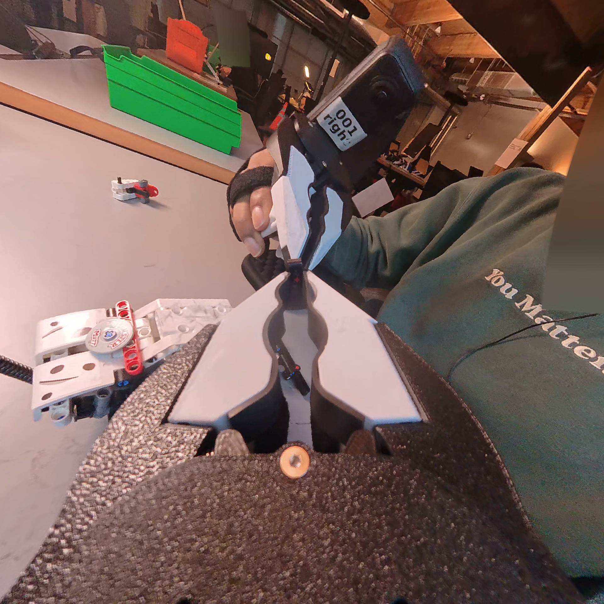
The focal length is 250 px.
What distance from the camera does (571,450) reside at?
7.98 inches

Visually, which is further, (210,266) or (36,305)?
(210,266)

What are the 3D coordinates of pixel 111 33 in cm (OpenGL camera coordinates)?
(-163.7, 231.4, -218.1)

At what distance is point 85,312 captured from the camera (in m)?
0.16

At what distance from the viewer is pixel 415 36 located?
16.018ft

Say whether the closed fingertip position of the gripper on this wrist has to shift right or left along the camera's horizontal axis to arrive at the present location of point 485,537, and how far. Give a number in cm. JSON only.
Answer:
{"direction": "right", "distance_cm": 3.1}

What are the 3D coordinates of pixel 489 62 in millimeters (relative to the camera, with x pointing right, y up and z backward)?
(3543, 4523, -4785)

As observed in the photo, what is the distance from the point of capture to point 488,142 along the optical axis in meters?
4.92

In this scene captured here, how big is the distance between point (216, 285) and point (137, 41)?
4.41 m

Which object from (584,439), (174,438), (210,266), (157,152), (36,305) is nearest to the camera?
(174,438)

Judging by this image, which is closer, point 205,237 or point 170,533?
point 170,533

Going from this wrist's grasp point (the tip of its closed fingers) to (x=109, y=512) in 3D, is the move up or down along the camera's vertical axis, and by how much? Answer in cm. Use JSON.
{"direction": "down", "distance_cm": 5.4}

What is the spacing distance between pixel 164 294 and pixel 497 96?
23.677 feet

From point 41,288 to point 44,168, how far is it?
0.26 metres

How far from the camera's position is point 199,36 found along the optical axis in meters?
2.26

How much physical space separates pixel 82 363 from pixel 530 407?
0.34 m

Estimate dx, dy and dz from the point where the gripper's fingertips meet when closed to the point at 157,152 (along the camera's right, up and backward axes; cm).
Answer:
(-30.7, 30.5, -38.7)

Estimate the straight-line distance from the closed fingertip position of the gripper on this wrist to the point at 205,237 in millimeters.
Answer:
314

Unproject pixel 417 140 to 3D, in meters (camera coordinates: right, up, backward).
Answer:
(1.481, 2.074, -3.247)

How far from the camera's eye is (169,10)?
3.48m

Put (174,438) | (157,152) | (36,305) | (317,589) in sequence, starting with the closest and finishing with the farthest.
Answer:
1. (317,589)
2. (174,438)
3. (36,305)
4. (157,152)

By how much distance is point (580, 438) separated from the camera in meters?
0.20

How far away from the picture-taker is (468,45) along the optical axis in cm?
449.9

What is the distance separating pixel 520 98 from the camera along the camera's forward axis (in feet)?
14.92

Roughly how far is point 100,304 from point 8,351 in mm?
72

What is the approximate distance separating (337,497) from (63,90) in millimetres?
838

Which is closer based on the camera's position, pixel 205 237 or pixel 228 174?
pixel 205 237
